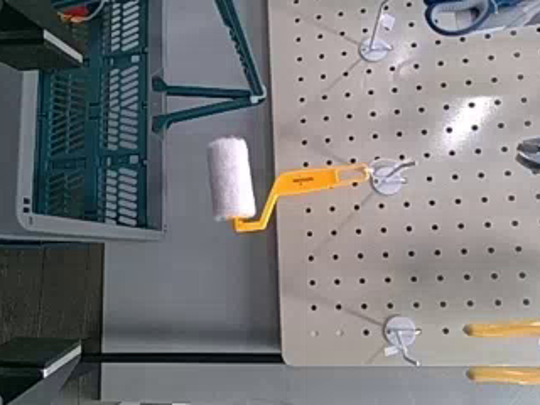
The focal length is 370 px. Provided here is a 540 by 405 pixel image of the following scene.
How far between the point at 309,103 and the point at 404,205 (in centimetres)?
17.3

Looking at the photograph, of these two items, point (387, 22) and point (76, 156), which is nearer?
point (76, 156)

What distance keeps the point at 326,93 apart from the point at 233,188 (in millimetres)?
205

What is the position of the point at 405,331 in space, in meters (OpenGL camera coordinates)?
(0.152, -0.145, -0.409)

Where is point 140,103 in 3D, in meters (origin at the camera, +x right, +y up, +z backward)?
(-0.141, 0.108, -0.395)

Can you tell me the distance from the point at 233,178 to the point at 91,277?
300 millimetres

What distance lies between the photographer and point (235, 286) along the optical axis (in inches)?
19.07

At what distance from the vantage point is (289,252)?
443 mm

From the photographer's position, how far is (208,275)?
1.613ft

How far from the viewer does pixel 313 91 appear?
1.552ft

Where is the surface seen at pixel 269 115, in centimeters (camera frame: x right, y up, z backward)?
(-0.1, 12.2, -51.2)

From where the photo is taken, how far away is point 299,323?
0.428m

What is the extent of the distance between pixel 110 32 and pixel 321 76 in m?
0.260

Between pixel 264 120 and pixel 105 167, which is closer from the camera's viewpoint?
pixel 105 167

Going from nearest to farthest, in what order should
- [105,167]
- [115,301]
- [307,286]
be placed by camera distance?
1. [105,167]
2. [307,286]
3. [115,301]

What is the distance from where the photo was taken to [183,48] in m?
0.551

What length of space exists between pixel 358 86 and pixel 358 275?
23.6 cm

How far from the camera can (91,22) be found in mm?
416

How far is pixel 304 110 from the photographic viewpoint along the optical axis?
1.543 ft

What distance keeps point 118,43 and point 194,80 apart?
14.1cm

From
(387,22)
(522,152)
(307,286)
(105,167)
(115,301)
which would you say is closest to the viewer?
(522,152)

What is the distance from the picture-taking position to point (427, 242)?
1.388 ft

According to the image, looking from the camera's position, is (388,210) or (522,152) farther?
(388,210)
